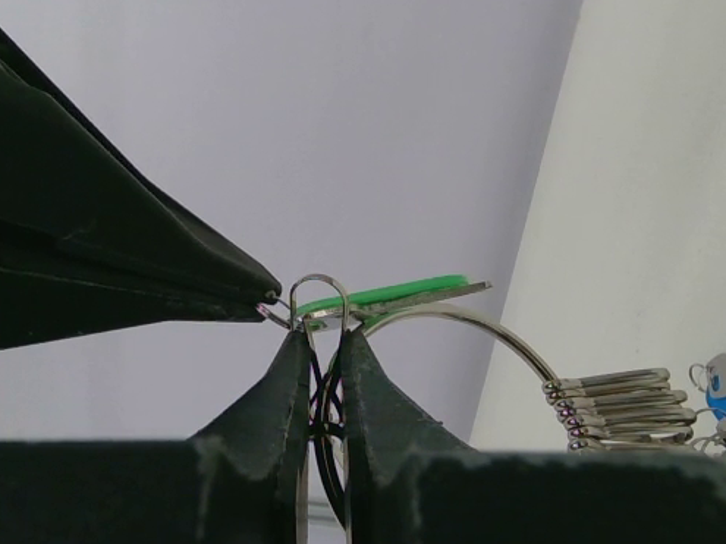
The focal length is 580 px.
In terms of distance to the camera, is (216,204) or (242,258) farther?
(216,204)

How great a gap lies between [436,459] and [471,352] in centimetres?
79.5

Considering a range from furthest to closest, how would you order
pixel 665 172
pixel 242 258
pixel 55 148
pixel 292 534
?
pixel 665 172 → pixel 242 258 → pixel 55 148 → pixel 292 534

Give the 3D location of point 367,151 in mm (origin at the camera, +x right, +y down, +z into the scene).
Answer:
(5, -147, 706)

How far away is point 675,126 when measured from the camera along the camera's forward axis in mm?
415

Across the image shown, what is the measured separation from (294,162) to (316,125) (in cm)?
5.3

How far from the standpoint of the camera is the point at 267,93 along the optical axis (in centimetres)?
68.0

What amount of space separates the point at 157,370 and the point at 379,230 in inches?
15.13

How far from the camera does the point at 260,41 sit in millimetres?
658

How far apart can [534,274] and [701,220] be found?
29.0 centimetres

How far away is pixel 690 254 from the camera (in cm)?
37.9

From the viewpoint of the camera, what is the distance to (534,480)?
0.034 m

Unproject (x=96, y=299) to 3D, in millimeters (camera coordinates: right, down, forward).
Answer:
(-51, 5, 106)

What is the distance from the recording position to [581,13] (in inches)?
24.17

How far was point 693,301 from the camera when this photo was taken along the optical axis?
1.212 ft

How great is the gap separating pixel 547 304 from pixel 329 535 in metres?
0.538

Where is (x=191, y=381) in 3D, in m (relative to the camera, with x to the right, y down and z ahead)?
(-0.252, 0.161, 0.832)

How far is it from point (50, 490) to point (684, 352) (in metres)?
0.408

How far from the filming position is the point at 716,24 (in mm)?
382

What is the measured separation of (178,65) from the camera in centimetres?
66.9

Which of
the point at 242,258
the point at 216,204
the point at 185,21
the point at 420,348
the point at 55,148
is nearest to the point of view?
the point at 55,148

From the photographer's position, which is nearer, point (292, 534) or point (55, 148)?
point (292, 534)
